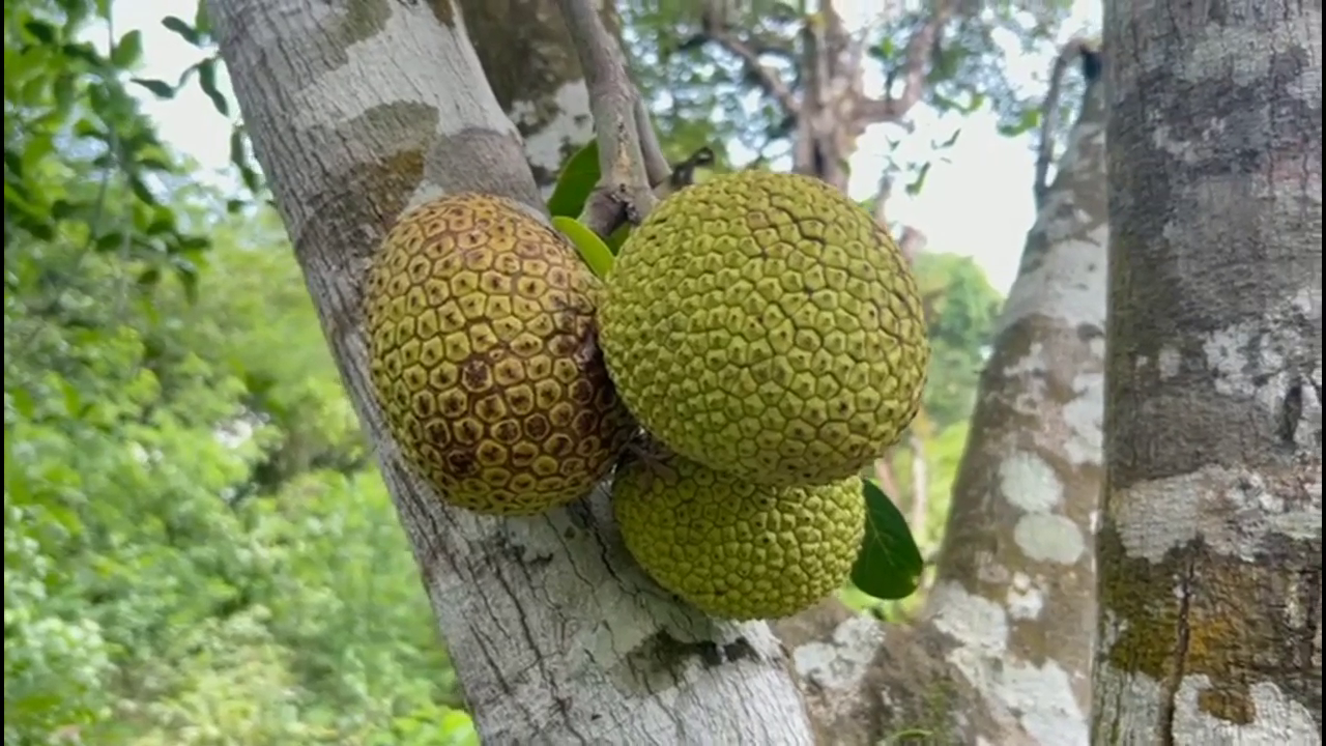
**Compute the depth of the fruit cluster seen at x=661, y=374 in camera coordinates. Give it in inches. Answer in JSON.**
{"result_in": 22.0}

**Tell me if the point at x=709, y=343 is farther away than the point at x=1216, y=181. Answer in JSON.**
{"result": false}

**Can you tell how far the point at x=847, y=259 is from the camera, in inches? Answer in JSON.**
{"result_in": 22.0}

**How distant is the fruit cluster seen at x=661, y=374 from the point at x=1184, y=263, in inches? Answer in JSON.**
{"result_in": 8.7}

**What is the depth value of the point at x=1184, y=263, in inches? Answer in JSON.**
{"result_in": 26.2}

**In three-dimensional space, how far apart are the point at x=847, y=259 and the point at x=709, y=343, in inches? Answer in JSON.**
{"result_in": 1.9}

